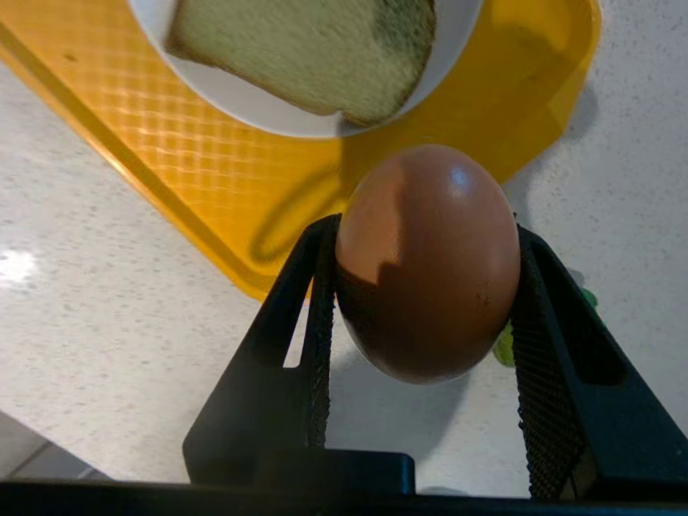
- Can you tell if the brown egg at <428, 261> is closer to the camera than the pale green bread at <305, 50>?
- yes
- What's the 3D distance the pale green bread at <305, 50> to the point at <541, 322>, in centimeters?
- It comes to 22.1 cm.
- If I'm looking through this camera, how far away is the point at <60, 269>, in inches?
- Estimated at 12.4 in.
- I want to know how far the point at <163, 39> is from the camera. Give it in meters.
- Maybe 0.253 m.
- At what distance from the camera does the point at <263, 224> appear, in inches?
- I'd say 12.6 in.
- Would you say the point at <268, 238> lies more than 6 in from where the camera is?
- yes
